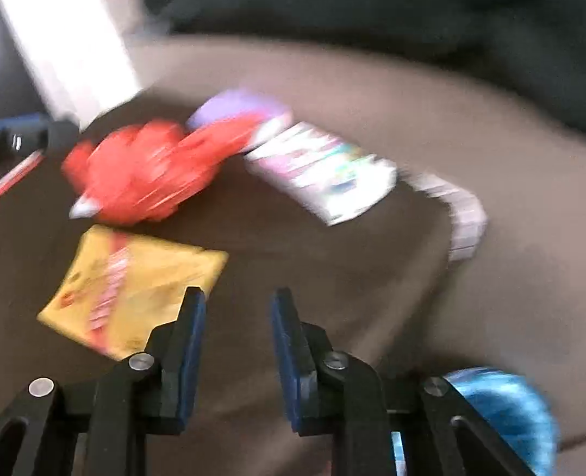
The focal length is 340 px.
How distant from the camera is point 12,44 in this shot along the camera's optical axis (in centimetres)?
107.2

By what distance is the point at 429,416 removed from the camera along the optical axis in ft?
0.21

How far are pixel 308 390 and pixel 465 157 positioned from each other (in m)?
0.22

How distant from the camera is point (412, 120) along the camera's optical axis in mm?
240

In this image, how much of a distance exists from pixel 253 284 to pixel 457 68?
7.77 inches

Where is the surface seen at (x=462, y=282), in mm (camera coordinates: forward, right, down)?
(315, 178, 48)

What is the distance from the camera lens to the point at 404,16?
0.510 ft

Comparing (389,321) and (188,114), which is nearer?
(389,321)

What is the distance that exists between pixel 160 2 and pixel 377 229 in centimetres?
34.0

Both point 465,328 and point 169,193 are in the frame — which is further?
point 465,328

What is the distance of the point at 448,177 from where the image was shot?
25.1 centimetres

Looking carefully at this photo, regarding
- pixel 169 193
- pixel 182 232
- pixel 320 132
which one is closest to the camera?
pixel 169 193

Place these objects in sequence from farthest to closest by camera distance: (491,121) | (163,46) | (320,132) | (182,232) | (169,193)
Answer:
1. (163,46)
2. (320,132)
3. (182,232)
4. (169,193)
5. (491,121)

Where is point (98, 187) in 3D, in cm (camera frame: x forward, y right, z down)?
(23.2, -15.4, -3.9)

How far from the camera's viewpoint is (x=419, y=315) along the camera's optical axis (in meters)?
0.21

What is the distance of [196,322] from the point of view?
3.76 inches

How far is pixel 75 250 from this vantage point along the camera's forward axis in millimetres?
264

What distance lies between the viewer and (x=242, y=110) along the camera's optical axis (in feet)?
1.08

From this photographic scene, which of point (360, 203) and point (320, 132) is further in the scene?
point (320, 132)

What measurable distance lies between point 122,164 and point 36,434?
23.1cm

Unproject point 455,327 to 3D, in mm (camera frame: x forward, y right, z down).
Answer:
(366, 201, 110)

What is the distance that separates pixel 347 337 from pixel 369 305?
26mm

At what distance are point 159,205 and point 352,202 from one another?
0.470ft
